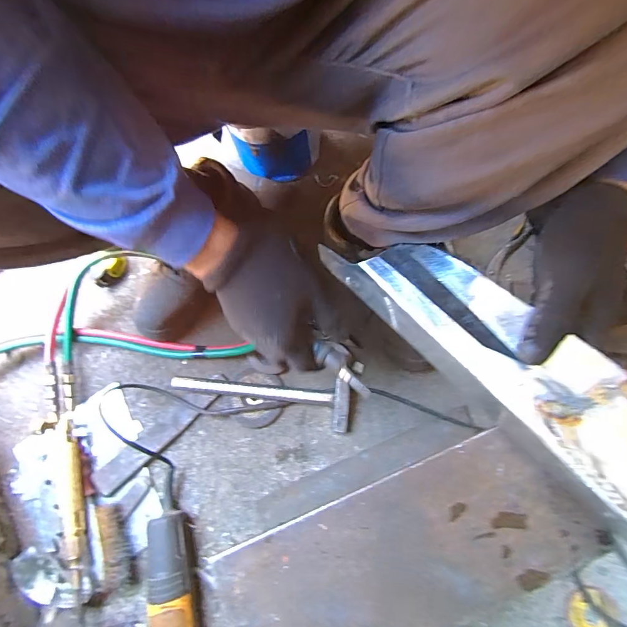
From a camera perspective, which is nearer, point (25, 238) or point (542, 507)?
point (542, 507)

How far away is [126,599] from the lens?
492mm

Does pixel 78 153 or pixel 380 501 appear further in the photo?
pixel 380 501

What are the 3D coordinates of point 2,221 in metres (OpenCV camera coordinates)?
(-0.265, -0.076, 0.298)

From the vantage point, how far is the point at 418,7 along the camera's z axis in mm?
211

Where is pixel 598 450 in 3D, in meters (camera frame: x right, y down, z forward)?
(0.203, 0.099, 0.249)

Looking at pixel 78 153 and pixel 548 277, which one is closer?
pixel 78 153

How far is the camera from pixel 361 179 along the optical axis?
432mm

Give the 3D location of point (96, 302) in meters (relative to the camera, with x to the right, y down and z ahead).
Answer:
(-0.386, -0.016, 0.619)

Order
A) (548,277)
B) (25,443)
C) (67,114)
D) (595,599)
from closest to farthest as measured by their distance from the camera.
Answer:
(67,114) < (548,277) < (595,599) < (25,443)

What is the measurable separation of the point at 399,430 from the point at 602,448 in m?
0.32

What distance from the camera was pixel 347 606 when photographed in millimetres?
272

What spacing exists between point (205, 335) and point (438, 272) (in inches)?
16.60

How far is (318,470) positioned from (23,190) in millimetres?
486

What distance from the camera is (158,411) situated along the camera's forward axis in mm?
569

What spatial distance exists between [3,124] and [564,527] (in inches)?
19.18

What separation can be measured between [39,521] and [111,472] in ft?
0.44

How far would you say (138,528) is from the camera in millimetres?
512

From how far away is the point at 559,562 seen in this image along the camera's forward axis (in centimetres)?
28.1

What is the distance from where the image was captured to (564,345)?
25.7cm

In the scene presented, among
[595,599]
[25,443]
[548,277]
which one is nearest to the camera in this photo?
[548,277]

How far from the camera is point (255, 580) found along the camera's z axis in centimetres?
28.0

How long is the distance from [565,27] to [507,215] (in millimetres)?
162
